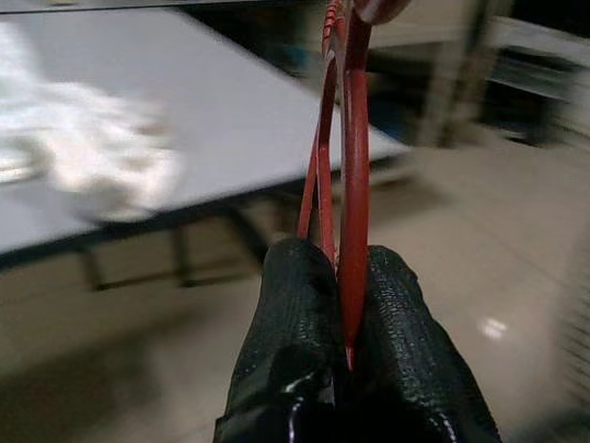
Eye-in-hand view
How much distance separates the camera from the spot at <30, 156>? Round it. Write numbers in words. Thirteen inches
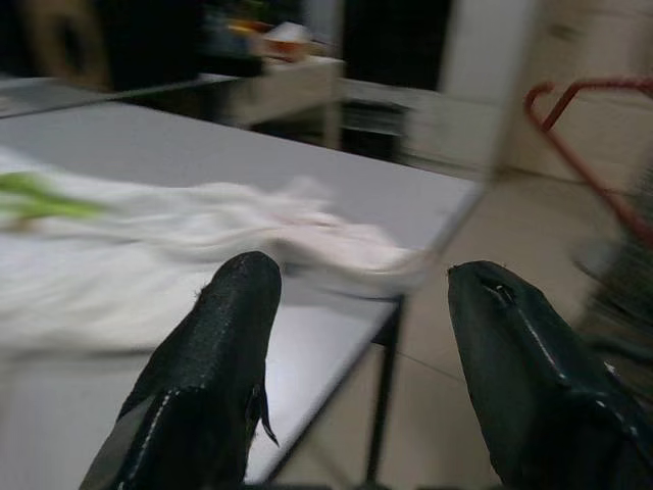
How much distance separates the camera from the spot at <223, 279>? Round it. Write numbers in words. Three inches
